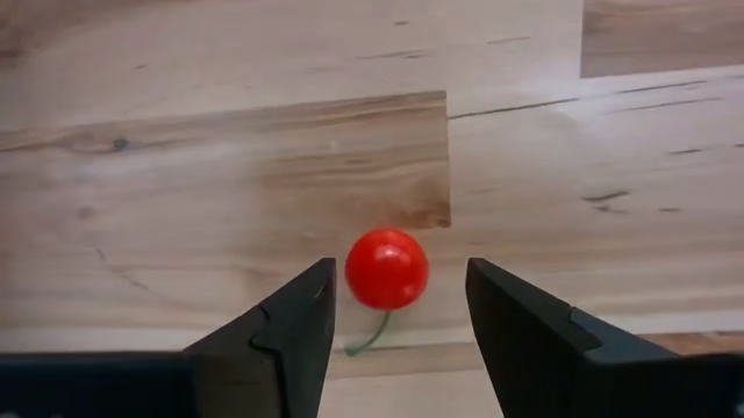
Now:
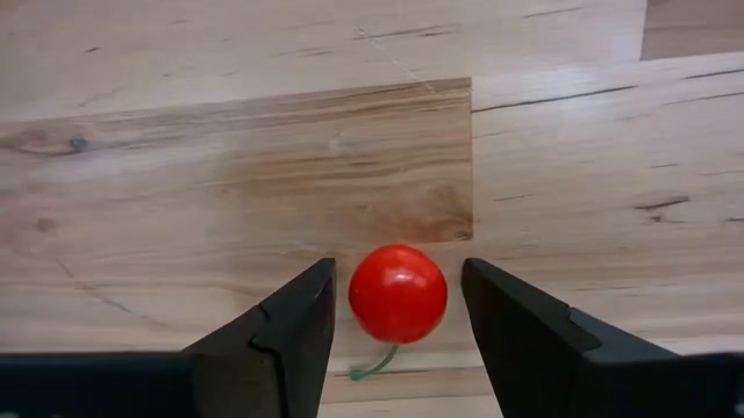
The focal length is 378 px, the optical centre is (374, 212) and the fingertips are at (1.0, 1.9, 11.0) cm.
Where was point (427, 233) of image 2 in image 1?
[411, 220]
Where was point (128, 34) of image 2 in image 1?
[168, 54]
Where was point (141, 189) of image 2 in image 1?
[169, 183]
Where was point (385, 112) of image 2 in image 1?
[375, 118]
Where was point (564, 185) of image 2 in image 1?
[525, 180]
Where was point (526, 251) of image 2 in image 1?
[496, 236]
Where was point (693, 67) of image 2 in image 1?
[622, 84]
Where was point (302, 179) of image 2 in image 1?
[306, 174]
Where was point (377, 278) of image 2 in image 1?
[368, 256]
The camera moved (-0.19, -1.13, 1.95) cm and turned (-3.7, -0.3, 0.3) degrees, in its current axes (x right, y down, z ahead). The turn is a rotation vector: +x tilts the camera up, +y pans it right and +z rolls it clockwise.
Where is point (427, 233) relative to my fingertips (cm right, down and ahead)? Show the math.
Same point in image 1: (411, 220)
Lens distortion: small
Corrected for the turn = (411, 220) rotated by (3.7, 0.3, -0.3) degrees = (413, 195)
Parallax in y = 195 − 233 = -38 px
Pixels from centre = 195 − 212 = -17 px
Depth = (focal length × move down − pixels from centre × move ahead) / parallax = (378 × (-1.13) − (-17) × 1.95) / (-38) = (-427.14 − (-33.15)) / (-38) = -393.99 / (-38) = 10.4 cm
Right of the camera = (x − centre x) × depth / focal length = (427 − 374) × 10.4 / 378 = 1.5 cm
Down from the camera = (y − centre y) × depth / focal length = (233 − 212) × 10.4 / 378 = 0.6 cm
Offset = (right, down, depth) − fingertips = (1.5, 0.6, 10.4) − (1.0, 1.9, 11.0) = (0.5, -1.3, -0.6) cm
Would closing now pinch that exact spot? maybe
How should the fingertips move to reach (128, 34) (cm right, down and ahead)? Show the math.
Same point in image 1: (168, 54)
Lens distortion: small
Corrected for the turn = (168, 54) rotated by (3.7, 0.3, -0.3) degrees = (164, 26)
Parallax in x = 164 − 128 = 36 px
Pixels from centre = 164 − 374 = -210 px
Depth = (focal length × move right − pixels from centre × move ahead) / parallax = (378 × (-0.19) − (-210) × 1.95) / 36 = (-71.82 − (-409.5)) / 36 = 337.68 / 36 = 9.4 cm
Right of the camera = (x − centre x) × depth / focal length = (128 − 374) × 9.4 / 378 = -6.1 cm
Down from the camera = (y − centre y) × depth / focal length = (34 − 212) × 9.4 / 378 = -4.4 cm
Offset = (right, down, depth) − fingertips = (-6.1, -4.4, 9.4) − (1.0, 1.9, 11.0) = (-7.1, -6.3, -1.6) cm
Would closing now pinch that exact spot? no
